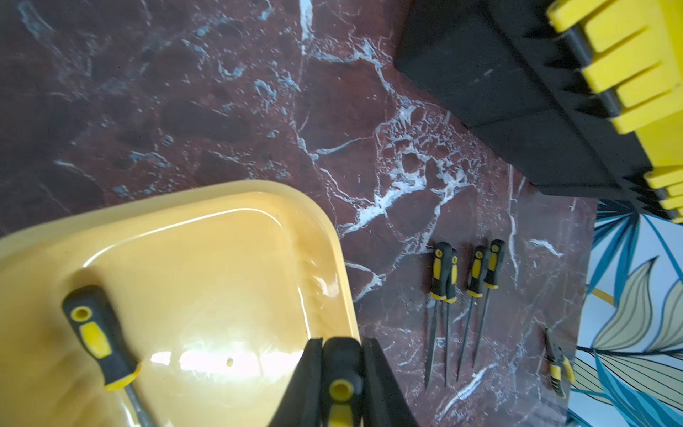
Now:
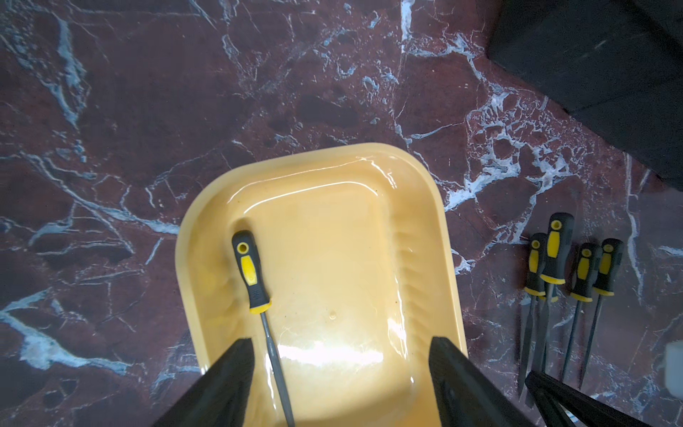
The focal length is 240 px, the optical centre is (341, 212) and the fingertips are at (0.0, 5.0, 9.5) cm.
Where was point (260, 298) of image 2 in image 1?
[120, 369]
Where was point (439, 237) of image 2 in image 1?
[336, 272]
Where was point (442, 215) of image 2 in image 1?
[337, 250]
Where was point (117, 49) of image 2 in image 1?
out of view
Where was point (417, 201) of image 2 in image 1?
[314, 236]
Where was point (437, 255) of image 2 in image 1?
[336, 289]
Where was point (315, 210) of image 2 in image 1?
[199, 246]
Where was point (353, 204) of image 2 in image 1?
[252, 232]
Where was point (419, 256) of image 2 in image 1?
[323, 289]
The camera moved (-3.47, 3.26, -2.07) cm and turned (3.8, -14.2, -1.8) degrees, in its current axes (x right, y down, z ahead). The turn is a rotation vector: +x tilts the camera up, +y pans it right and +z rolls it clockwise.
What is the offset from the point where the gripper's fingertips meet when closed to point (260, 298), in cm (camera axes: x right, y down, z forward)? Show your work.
Match in image 1: (120, 369)
Lens distortion: small
With the camera's turn undone = (120, 369) rotated by (-3.8, 14.2, 1.8) degrees = (201, 358)
Disparity in y = 358 - 298 = 60 px
Pixels from centre = 358 - 212 = 146 px
Depth = (focal length * move down - pixels from centre * move ahead) / disparity = (240 * 3.26 - 146 * (-2.07)) / 60 = (782.4 - (-302.22)) / 60 = 1084.62 / 60 = 18.1 cm
Right of the camera ~ -6.1 cm
Down from the camera ~ 6.0 cm
From the fingertips = (right, down, depth) - fingertips = (-6.1, 6.0, 18.1) - (0.0, 5.0, 9.5) = (-6.1, 1.0, 8.6) cm
Between the fingers? no
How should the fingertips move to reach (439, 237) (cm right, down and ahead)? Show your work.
Match in image 1: (336, 272)
Lens distortion: small
With the camera's turn undone = (336, 272) rotated by (-3.8, 14.2, 1.8) degrees = (395, 292)
Disparity in y = 292 - 237 = 55 px
Pixels from centre = 292 - 212 = 80 px
Depth = (focal length * move down - pixels from centre * move ahead) / disparity = (240 * 3.26 - 80 * (-2.07)) / 55 = (782.4 - (-165.6)) / 55 = 948 / 55 = 17.2 cm
Right of the camera = (x - centre x) * depth / focal length = (439 - 341) * 17.2 / 240 = 7.0 cm
Down from the camera = (y - centre y) * depth / focal length = (237 - 212) * 17.2 / 240 = 1.8 cm
From the fingertips = (right, down, depth) - fingertips = (7.0, 1.8, 17.2) - (0.0, 5.0, 9.5) = (7.0, -3.2, 7.7) cm
Between the fingers? no
